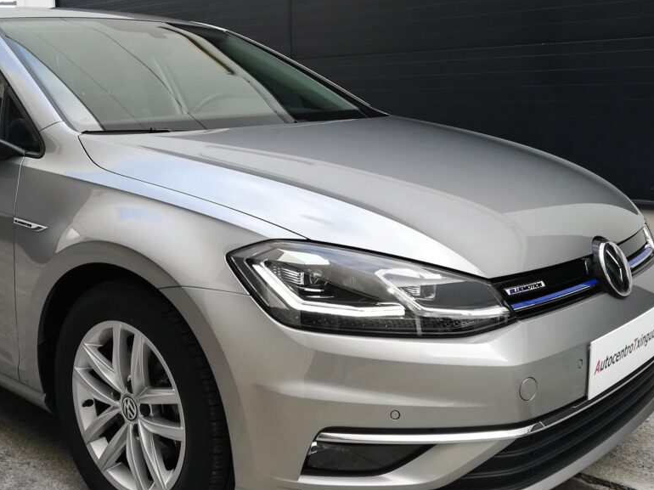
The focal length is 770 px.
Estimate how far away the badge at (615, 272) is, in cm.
186.6
